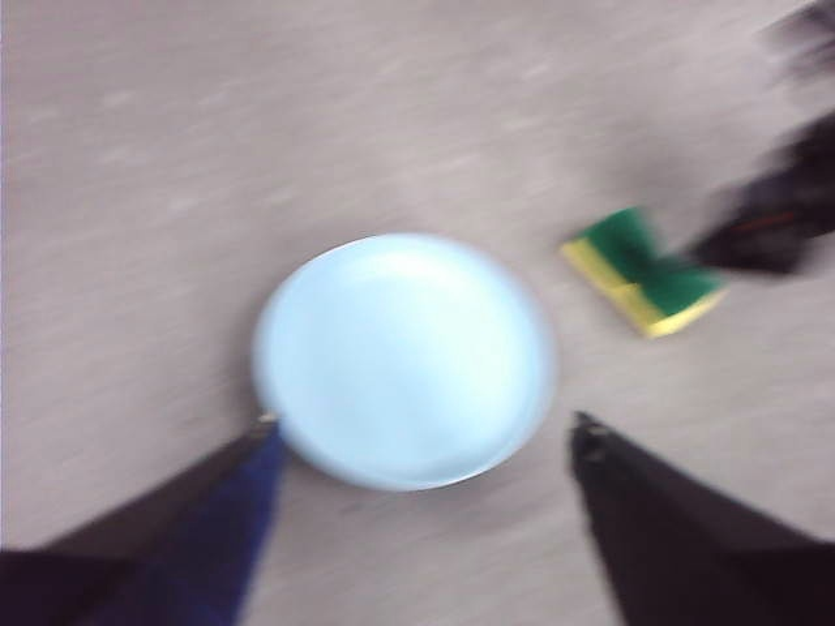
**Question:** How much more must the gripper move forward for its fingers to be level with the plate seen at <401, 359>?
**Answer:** Roughly 11.1 in.

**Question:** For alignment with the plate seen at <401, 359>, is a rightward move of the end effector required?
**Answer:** nope

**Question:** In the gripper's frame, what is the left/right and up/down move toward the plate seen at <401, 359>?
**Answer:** Left by 0.8 in / down by 4.4 in.

